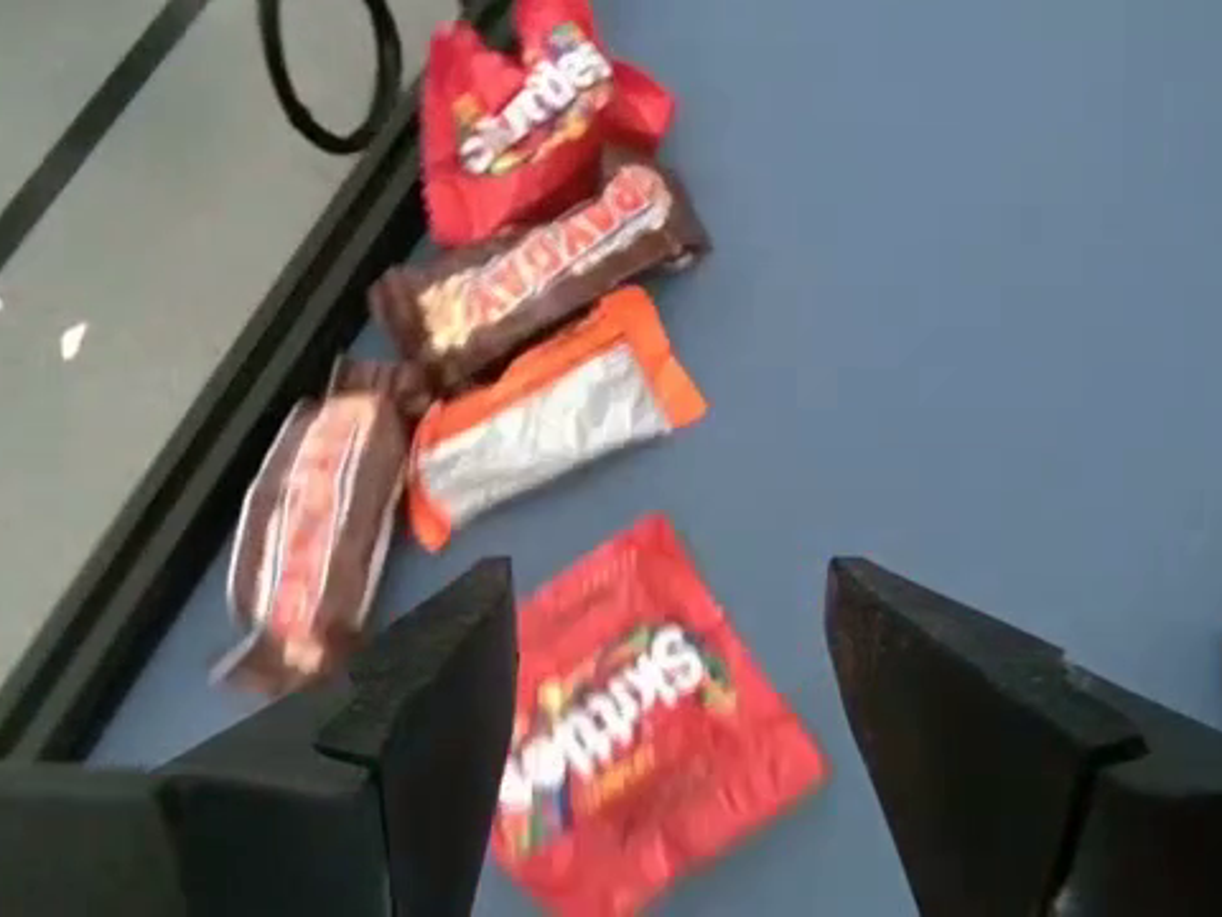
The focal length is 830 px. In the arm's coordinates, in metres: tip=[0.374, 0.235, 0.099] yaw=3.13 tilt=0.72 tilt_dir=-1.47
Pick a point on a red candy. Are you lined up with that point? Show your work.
Red candy: at (663, 755)
Where the gripper would land if lowered straight down: (682, 685)
Error right in the image ≈ -0.005 m
Error up in the image ≈ -0.015 m
Image right, in the arm's axes = (cos(yaw), sin(yaw)) = (cos(3.13), sin(3.13)) = (-1.000, 0.012)
Image up, in the arm's axes = (-sin(yaw), cos(yaw)) = (-0.012, -1.000)
Move = error right × image right + error up × image up = -0.005 × (-1.000, 0.012) + (-0.015) × (-0.012, -1.000) = (0.005, 0.015) m
Target = tip + move = (0.374, 0.235) + (0.005, 0.015) = (0.379, 0.250) m
Distance to move = √(0.005² + 0.015²) = 0.016 m
Lined up (within 0.02 m)? 0.016 < 0.02, so yes
